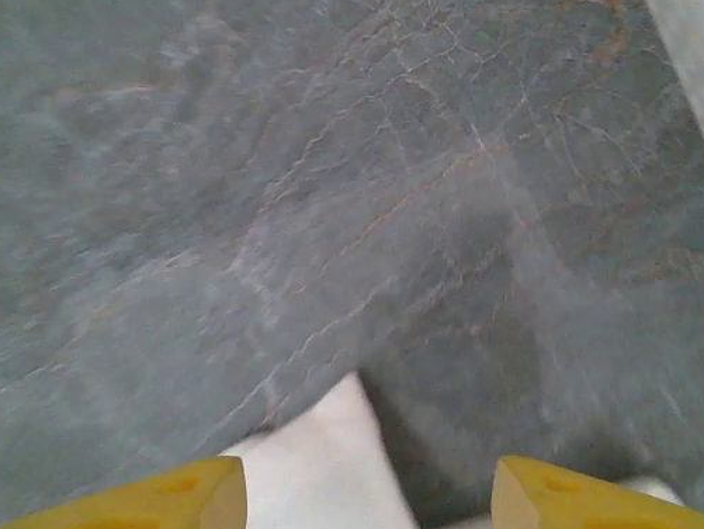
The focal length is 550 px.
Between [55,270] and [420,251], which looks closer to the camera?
[420,251]

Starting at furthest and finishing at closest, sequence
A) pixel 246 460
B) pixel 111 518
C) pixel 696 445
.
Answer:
pixel 246 460 > pixel 696 445 > pixel 111 518

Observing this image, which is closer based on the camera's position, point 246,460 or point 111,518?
point 111,518

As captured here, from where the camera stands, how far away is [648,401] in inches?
6.76

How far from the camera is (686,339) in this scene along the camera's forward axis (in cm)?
16.9

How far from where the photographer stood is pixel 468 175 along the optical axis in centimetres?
18.1

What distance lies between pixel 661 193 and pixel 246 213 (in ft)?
0.451

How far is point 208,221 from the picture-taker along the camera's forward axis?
200 mm

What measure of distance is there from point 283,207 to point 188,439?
93 millimetres

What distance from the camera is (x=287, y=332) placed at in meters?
0.196

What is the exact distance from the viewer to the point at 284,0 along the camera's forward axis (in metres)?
0.192

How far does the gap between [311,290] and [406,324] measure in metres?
0.035

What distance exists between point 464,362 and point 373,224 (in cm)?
5.6

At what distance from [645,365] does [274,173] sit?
0.139 m

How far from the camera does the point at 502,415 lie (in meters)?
0.181

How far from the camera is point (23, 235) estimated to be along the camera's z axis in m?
0.216

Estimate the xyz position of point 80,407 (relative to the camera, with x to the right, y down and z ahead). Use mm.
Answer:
(-105, 55, 214)

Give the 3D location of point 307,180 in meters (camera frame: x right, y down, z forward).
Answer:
(-0.016, -0.029, 0.192)

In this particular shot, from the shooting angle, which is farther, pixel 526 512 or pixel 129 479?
pixel 129 479

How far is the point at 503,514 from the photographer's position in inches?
3.38

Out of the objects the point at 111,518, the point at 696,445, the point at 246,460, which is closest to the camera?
the point at 111,518

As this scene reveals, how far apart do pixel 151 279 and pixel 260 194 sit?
0.053 metres

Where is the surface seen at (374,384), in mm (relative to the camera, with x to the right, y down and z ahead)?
(8, 42, 190)
